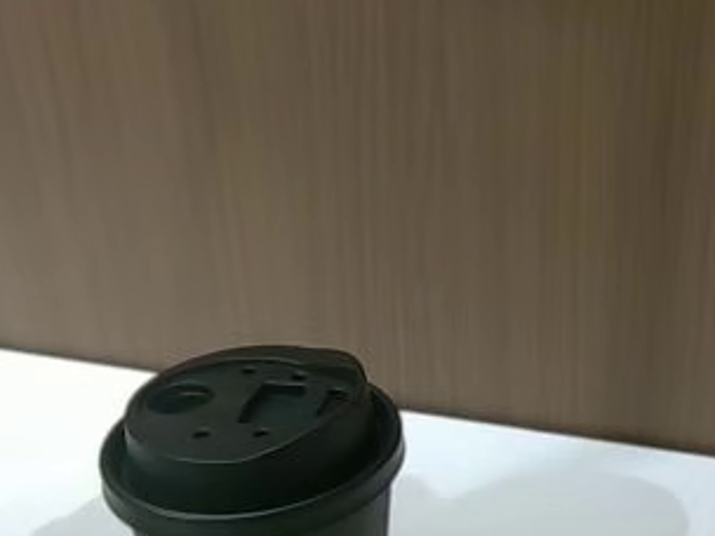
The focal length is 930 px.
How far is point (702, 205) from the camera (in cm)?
38.8
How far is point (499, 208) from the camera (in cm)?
41.7
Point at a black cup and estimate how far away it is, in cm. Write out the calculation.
Position in the image: (248, 457)
Endpoints: (108, 499), (385, 534)
Size in pixels = sqrt((385 - 108)**2 + (534 - 499)**2) = 279 px
Physical size ~ 7.8 cm
Depth = focal length * physical size / size in pixels = 930 * 7.8 / 279 = 26.0 cm
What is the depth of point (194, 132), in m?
0.45
